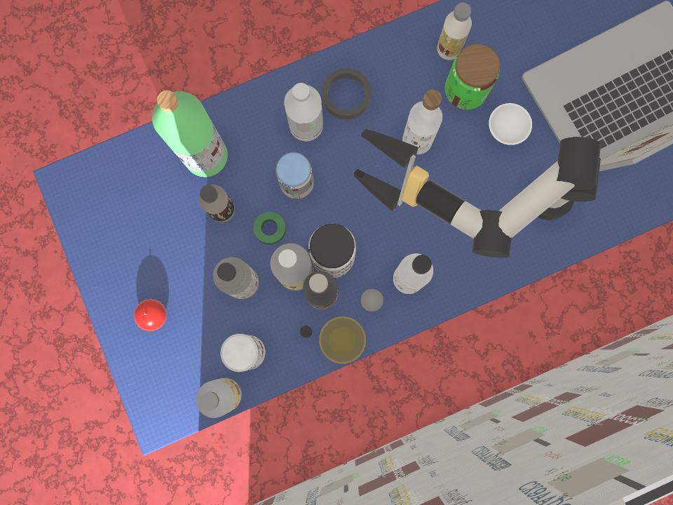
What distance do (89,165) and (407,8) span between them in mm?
1268

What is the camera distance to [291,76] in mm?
1401

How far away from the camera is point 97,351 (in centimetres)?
208.0

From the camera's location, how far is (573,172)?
108.4 centimetres

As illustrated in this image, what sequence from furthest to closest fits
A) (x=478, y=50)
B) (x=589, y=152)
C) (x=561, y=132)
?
1. (x=561, y=132)
2. (x=478, y=50)
3. (x=589, y=152)

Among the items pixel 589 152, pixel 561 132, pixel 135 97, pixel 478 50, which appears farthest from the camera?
pixel 135 97

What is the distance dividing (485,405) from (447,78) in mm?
991

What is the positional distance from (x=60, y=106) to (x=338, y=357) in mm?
1425

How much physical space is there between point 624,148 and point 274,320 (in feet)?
2.49

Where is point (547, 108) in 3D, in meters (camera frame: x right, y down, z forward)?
(0.420, -0.286, 1.376)

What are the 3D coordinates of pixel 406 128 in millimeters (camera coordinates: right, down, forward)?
(131, -231, 1292)

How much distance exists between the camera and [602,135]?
136.7cm

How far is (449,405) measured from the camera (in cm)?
205.1

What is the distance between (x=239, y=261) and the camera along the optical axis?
1.20 metres

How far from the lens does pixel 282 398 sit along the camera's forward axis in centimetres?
205.7

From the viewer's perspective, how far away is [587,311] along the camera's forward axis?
82.14 inches

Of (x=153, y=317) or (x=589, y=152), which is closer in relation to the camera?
(x=589, y=152)

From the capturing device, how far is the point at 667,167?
1.37m

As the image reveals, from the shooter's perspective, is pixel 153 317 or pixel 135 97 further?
pixel 135 97

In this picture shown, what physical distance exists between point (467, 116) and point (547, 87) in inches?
6.65

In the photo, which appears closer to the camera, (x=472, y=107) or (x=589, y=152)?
(x=589, y=152)

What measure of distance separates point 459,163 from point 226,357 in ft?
1.93

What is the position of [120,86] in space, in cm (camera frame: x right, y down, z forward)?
(-68.3, -52.6, 219.5)
